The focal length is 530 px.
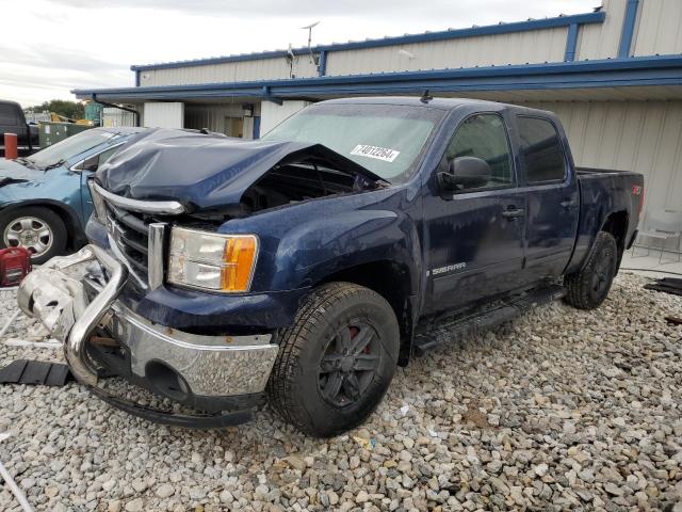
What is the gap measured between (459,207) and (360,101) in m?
1.28

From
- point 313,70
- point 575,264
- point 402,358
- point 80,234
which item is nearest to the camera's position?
point 402,358

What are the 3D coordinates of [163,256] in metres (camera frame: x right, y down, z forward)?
(-0.82, 0.00, 2.47)

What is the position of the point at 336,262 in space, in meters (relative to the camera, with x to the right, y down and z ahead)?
(-0.02, 0.03, 2.68)

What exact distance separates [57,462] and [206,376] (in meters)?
0.98

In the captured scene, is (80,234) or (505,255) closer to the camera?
(505,255)

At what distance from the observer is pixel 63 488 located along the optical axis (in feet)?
8.14

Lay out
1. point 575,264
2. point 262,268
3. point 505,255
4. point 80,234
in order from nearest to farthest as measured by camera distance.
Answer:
point 262,268 → point 505,255 → point 575,264 → point 80,234

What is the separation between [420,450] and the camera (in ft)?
9.76

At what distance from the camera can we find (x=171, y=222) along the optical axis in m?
2.53

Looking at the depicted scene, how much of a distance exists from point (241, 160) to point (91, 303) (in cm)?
102

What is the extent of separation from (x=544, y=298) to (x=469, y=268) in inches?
54.5

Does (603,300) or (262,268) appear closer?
(262,268)

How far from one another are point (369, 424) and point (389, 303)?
0.72 m

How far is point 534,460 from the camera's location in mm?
2982

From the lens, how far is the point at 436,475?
2777 millimetres

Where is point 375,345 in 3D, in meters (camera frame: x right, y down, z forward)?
(0.19, 0.50, 2.98)

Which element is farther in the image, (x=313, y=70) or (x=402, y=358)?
(x=313, y=70)

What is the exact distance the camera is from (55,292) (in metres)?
3.04

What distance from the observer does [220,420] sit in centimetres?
254

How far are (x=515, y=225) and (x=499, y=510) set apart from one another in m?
2.04

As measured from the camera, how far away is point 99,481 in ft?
8.32

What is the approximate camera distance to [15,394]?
3.22 metres
